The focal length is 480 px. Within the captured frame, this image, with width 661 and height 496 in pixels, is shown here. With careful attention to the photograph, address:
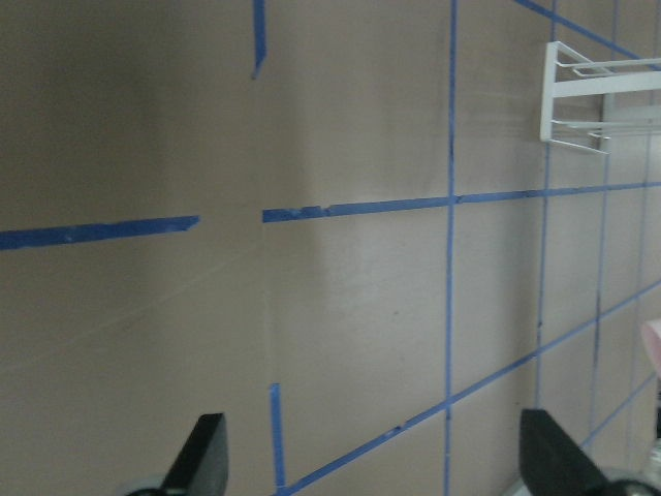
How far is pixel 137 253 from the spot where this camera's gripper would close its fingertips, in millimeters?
211

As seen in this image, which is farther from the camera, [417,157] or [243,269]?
[417,157]

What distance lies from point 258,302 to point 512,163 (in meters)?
0.37

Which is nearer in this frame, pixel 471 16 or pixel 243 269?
pixel 243 269

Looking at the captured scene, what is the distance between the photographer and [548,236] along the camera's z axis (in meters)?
0.65

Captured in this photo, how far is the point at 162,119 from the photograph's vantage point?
309 millimetres

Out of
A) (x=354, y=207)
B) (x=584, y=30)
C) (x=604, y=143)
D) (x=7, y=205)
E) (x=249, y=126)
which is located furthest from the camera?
(x=604, y=143)

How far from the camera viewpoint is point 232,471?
0.37 metres

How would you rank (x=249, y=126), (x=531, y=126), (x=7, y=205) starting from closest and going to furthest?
1. (x=7, y=205)
2. (x=249, y=126)
3. (x=531, y=126)

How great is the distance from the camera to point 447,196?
50.2 centimetres

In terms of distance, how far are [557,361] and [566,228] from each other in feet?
0.64

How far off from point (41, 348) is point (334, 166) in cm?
24.7

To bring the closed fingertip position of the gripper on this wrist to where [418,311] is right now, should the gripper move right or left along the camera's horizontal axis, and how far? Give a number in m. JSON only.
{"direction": "right", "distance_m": 0.074}

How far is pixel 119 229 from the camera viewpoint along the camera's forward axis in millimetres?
300

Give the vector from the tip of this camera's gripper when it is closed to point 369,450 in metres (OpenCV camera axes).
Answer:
(0.022, 0.140, 0.308)

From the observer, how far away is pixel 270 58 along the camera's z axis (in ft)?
1.16

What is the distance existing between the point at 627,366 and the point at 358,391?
0.68 metres

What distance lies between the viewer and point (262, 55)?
1.146 feet

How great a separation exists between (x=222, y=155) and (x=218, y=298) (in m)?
0.10

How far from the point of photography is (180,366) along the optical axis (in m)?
0.34

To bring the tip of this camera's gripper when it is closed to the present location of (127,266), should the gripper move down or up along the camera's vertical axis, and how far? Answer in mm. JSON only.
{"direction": "up", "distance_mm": 46}

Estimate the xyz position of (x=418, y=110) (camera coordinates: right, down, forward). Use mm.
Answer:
(80, -132, 460)

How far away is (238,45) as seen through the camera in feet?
1.10

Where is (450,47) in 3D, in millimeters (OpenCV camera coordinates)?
(116, -201, 479)

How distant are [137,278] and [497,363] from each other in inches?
17.98

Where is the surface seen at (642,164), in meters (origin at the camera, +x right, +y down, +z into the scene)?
(0.538, -0.144, 0.832)

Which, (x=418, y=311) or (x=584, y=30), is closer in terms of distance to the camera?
(x=418, y=311)
